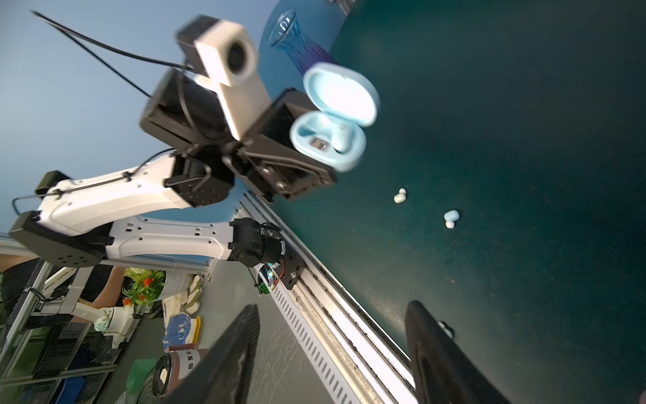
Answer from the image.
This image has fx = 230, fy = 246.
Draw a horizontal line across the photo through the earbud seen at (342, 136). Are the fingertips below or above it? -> below
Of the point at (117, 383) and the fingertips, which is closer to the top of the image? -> the fingertips
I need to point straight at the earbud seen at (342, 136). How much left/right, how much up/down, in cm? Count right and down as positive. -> [0.7, -4.9]
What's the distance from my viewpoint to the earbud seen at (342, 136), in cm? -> 15.1
